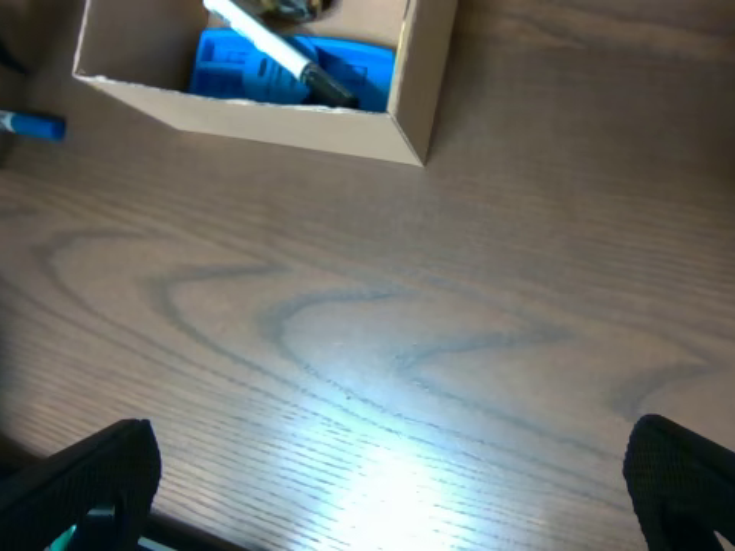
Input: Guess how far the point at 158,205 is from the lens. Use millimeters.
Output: The point at 158,205 sits about 382 millimeters away.
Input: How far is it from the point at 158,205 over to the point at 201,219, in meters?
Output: Straight line: 0.039 meters.
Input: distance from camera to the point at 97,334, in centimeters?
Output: The point at 97,334 sits about 39.1 centimeters away.
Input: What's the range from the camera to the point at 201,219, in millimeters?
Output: Roughly 372 millimeters.
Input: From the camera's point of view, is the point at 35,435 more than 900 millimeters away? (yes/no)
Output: no
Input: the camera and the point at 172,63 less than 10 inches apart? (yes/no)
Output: no
